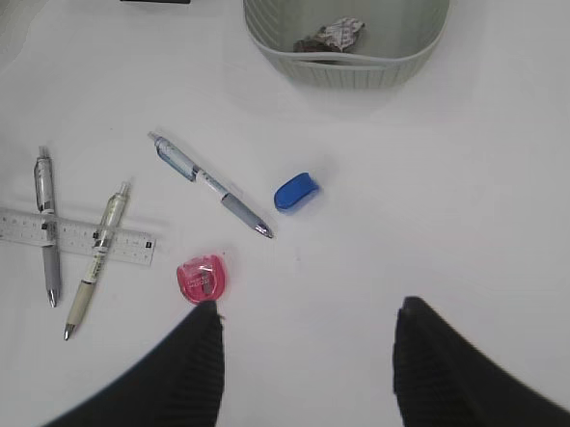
how far left-right is the blue sharpener seen at (297, 191) relative to the hand
(Unit: meters) -> left 0.002m
how far is the pink sharpener seen at (202, 279) away from the gripper tips
(Unit: meters) -> 0.304m
Question for the scene: gripper goes 0.1m ahead in its facing direction — is the blue sharpener seen at (297, 191) still beyond it? True or false? -> true
